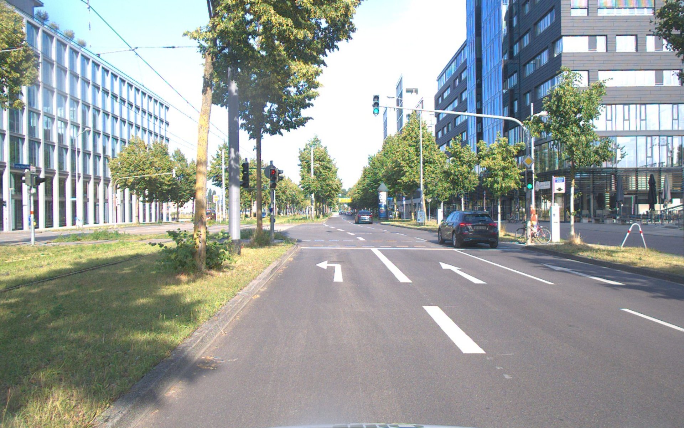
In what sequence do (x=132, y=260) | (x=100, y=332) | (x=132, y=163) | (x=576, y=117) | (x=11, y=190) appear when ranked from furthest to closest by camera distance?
(x=132, y=163)
(x=11, y=190)
(x=576, y=117)
(x=132, y=260)
(x=100, y=332)

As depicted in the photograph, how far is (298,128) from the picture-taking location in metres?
23.7

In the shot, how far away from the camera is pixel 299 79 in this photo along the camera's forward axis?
1988cm

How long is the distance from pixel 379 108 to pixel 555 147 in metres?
7.66

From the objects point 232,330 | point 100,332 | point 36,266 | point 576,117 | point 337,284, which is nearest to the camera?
point 100,332

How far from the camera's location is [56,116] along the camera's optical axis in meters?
77.2

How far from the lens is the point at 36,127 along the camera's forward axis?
2886 inches

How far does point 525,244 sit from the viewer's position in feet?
78.0

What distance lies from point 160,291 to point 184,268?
7.27 feet

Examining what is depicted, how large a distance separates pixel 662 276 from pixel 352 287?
765 centimetres

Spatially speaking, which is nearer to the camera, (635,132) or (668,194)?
(668,194)

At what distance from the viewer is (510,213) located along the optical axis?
6210 centimetres

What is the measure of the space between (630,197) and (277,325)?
5625 centimetres

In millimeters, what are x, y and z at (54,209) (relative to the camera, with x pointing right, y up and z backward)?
(-39197, 181, -76903)

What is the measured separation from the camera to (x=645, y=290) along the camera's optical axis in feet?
36.8

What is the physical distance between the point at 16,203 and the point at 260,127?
62608mm

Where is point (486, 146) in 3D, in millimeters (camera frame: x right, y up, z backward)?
(7833, 3441, -32540)

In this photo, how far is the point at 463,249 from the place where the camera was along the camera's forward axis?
73.1 feet

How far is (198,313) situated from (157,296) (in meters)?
1.80

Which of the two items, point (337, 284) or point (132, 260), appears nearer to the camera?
point (337, 284)

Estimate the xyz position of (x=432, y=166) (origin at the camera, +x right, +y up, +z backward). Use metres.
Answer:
(7.27, 3.55, -49.08)

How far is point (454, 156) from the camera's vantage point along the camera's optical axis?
4036cm

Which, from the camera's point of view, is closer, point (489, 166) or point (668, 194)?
point (489, 166)
